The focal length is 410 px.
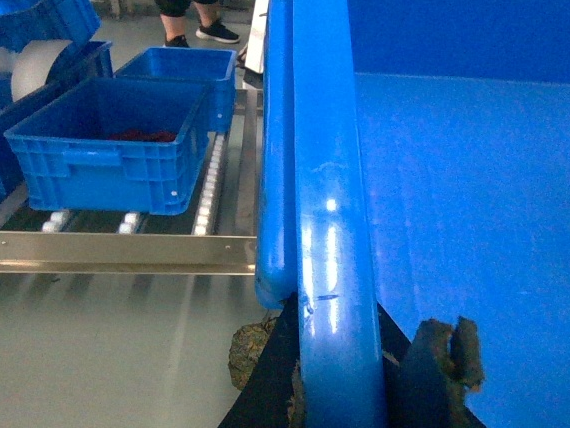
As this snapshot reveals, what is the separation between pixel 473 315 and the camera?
233 millimetres

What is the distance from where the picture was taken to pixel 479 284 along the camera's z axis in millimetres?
241

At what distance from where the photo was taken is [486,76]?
0.302 metres

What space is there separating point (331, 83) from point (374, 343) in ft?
0.198

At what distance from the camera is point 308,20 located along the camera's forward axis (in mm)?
109

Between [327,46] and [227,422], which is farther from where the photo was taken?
[327,46]

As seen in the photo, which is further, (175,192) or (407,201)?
(175,192)

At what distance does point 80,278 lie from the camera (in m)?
1.180

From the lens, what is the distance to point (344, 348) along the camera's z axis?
6.9 cm

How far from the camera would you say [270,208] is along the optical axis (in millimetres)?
94

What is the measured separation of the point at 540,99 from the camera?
299mm

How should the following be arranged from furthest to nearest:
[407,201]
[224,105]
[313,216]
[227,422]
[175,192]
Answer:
[224,105], [175,192], [407,201], [313,216], [227,422]

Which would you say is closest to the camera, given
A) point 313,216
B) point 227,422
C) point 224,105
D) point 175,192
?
point 227,422

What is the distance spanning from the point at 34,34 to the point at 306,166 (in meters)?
1.127

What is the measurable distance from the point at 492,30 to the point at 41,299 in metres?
1.160

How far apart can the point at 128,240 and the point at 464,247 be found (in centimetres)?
61.6

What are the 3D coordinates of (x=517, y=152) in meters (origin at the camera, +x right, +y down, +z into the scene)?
(0.166, -0.044, 0.281)

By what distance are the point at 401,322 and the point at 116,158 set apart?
0.647 m

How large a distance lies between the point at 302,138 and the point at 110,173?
0.744 m

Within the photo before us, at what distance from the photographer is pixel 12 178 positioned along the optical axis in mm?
854

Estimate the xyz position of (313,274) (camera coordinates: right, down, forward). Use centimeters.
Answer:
(0.6, 1.2, 7.8)

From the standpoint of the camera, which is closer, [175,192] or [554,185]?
[554,185]

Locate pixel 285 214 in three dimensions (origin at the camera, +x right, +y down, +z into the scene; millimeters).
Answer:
(0, 0, 91)
